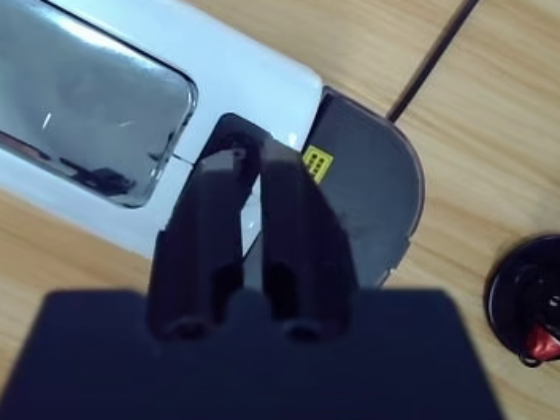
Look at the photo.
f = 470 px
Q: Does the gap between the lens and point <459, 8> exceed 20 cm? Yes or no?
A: yes
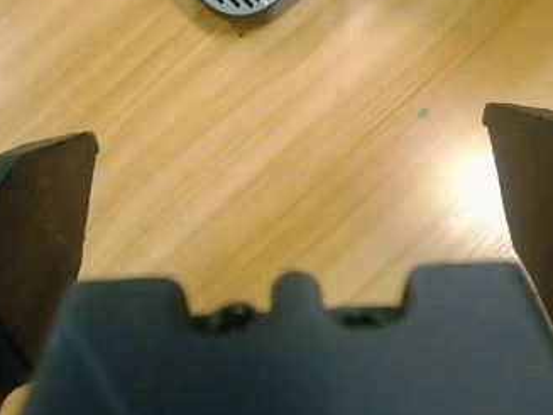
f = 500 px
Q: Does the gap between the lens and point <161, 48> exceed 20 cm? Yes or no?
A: yes
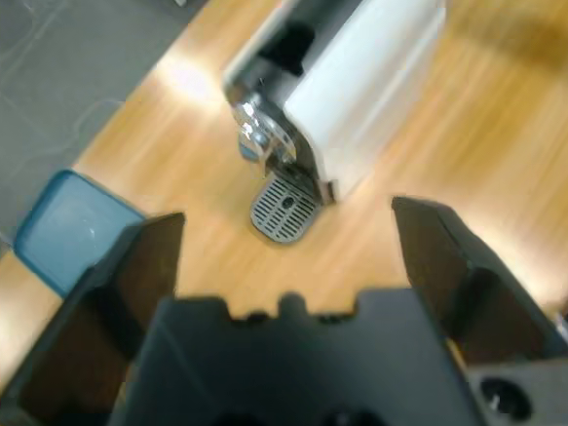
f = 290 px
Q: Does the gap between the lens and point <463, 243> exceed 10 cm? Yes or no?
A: no
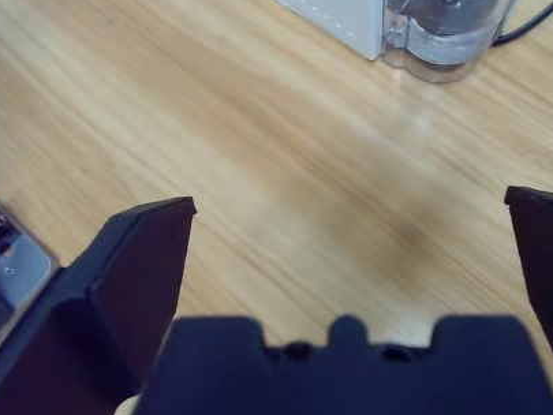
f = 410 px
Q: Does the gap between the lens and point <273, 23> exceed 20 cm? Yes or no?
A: yes
